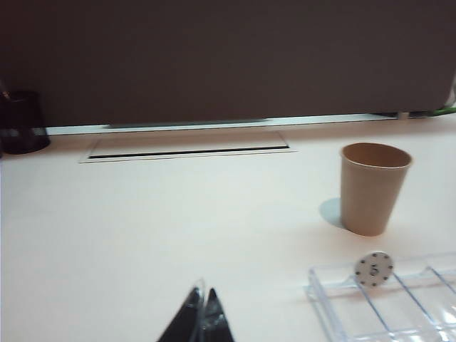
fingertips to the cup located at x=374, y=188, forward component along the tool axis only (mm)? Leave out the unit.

223

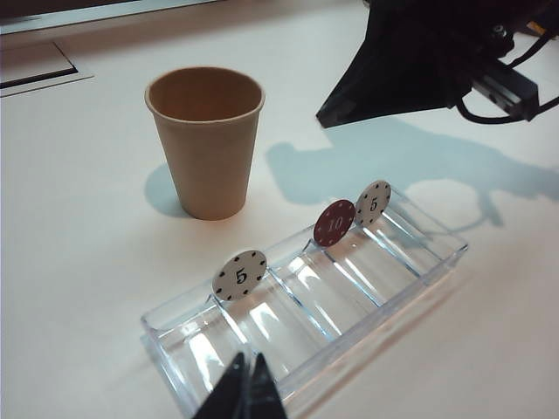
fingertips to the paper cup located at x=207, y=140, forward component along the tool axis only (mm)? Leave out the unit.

171

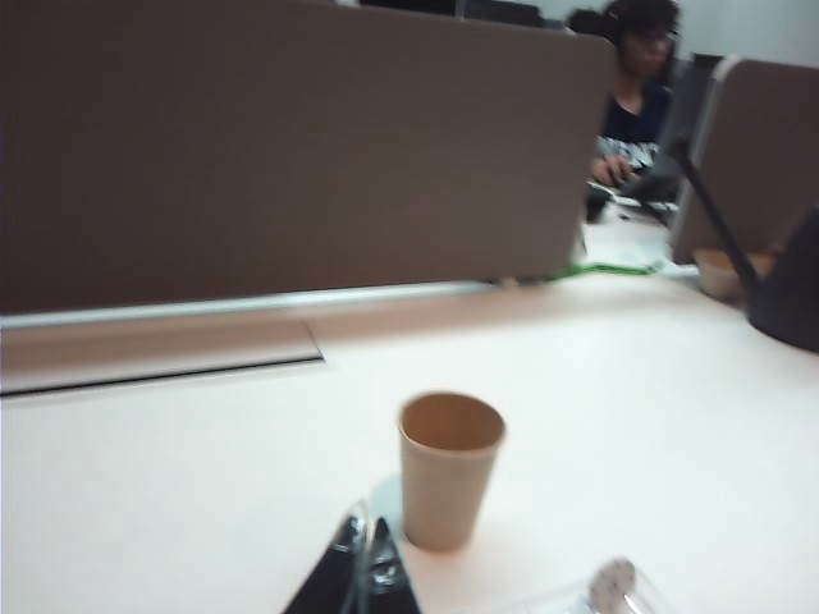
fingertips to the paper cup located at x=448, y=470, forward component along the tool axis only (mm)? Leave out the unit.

201

